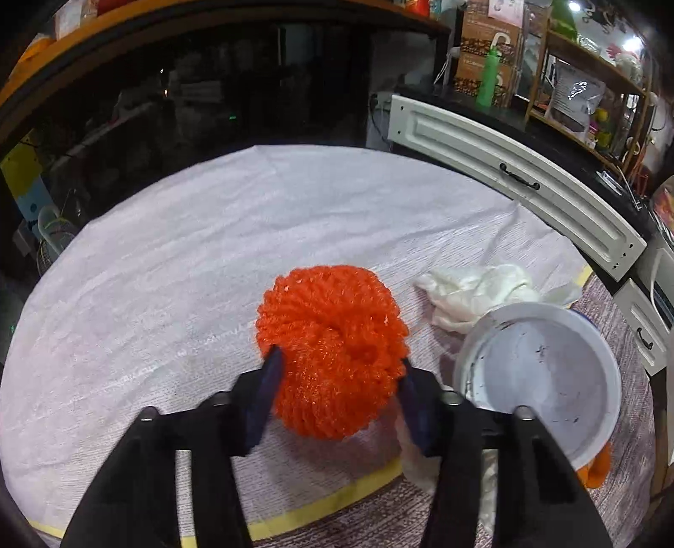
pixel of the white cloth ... x=188, y=253
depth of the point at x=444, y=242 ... 20.8 centimetres
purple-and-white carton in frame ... no
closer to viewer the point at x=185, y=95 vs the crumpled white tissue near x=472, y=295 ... the crumpled white tissue near x=472, y=295
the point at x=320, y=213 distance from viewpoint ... 23.0 centimetres
